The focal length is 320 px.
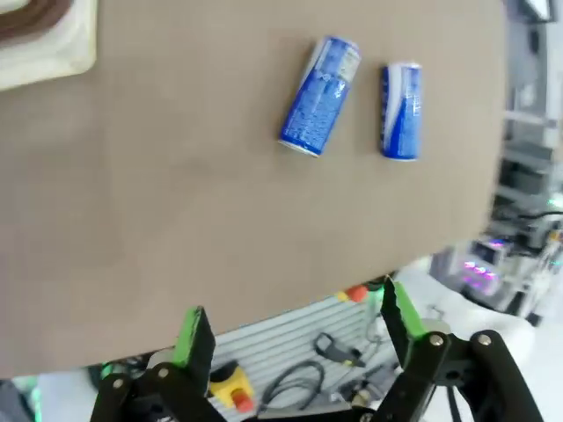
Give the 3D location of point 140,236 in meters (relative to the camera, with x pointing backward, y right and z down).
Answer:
(-0.323, -0.154, 0.022)

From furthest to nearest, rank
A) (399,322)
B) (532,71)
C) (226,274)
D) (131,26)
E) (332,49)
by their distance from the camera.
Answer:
(532,71), (226,274), (332,49), (131,26), (399,322)

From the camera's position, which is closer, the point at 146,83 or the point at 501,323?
the point at 146,83

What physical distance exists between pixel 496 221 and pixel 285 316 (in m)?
2.175

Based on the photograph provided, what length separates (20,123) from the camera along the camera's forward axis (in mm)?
222

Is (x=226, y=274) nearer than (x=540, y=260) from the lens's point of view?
Yes

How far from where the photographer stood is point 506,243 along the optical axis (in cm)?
211.3

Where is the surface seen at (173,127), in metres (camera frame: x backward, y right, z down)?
(-0.303, -0.110, -0.089)

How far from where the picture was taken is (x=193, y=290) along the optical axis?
37.9 centimetres

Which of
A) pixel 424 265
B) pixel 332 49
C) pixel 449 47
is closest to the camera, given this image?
pixel 332 49

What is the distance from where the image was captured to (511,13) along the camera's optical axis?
2097mm

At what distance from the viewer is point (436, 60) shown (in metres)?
0.450

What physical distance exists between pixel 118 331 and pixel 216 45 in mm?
353

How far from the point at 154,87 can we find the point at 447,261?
2.614 meters

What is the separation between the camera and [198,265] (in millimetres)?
371

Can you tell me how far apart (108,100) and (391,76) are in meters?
0.339

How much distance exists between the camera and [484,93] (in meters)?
0.550

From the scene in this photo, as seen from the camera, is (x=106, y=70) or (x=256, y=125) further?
(x=256, y=125)

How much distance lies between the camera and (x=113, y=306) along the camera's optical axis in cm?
33.3

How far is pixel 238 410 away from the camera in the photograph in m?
0.562

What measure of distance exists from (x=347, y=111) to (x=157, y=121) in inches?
9.40

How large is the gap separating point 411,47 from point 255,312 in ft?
1.512

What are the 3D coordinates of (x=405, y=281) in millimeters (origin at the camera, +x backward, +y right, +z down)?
(-740, 305, 163)
